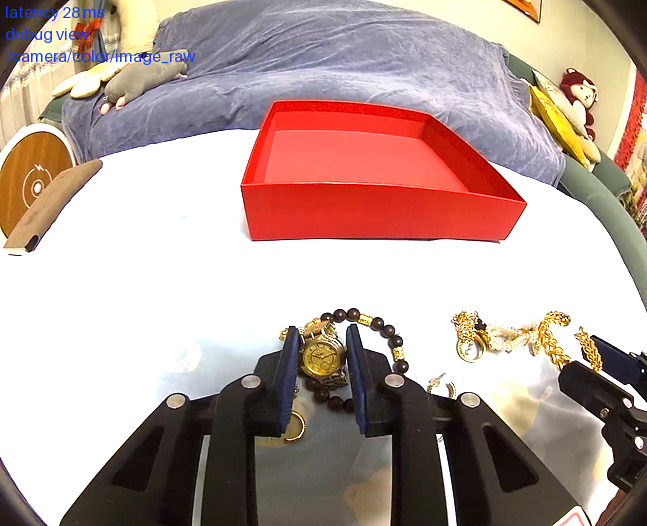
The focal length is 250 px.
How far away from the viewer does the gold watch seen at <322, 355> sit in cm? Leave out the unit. 11.9
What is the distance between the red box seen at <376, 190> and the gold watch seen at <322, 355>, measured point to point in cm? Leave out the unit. 10.5
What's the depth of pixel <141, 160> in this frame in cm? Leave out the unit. 26.6
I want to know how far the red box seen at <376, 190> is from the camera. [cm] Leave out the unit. 15.4
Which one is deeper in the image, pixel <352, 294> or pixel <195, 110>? pixel <195, 110>
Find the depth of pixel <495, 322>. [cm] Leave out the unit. 15.0
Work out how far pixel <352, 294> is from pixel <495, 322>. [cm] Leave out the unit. 11.0
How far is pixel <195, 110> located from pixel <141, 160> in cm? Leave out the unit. 50.5
